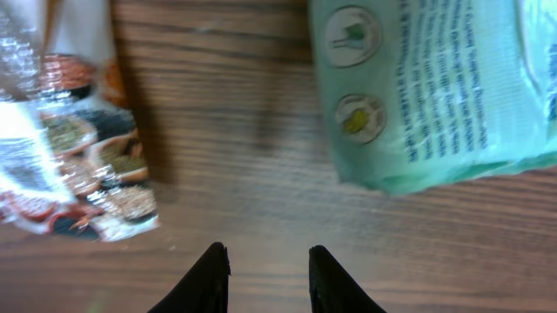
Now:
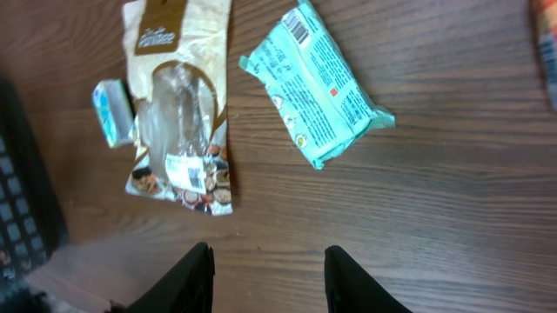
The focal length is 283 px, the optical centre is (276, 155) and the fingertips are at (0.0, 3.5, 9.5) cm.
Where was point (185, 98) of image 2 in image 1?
out of view
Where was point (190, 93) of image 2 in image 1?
out of view
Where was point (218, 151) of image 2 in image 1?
[89, 80]
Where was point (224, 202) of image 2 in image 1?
[138, 214]
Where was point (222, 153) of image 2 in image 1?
[107, 86]
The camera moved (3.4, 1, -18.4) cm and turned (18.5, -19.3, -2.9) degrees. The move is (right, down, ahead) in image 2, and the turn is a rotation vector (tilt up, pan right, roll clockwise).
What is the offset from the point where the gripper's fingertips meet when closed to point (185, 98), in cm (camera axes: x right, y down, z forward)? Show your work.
Match in image 1: out of view, so can't triangulate
Depth: about 27.9 cm
Right of the camera = (x - centre x) * depth / focal length = (185 - 276) * 27.9 / 283 = -9.0 cm
Down from the camera = (y - centre y) * depth / focal length = (98 - 155) * 27.9 / 283 = -5.6 cm
Offset = (right, down, depth) - fingertips = (-9.0, -5.6, 27.9) - (0.0, 3.5, 9.5) = (-9.0, -9.1, 18.4) cm
Is that point where the fingertips would close? no
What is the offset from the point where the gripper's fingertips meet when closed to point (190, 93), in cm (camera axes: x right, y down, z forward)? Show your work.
Match in image 1: out of view, so can't triangulate
Depth: about 27.8 cm
Right of the camera = (x - centre x) * depth / focal length = (190 - 276) * 27.8 / 283 = -8.4 cm
Down from the camera = (y - centre y) * depth / focal length = (93 - 155) * 27.8 / 283 = -6.1 cm
Offset = (right, down, depth) - fingertips = (-8.4, -6.1, 27.8) - (0.0, 3.5, 9.5) = (-8.4, -9.6, 18.3) cm
Is that point where the fingertips would close? no
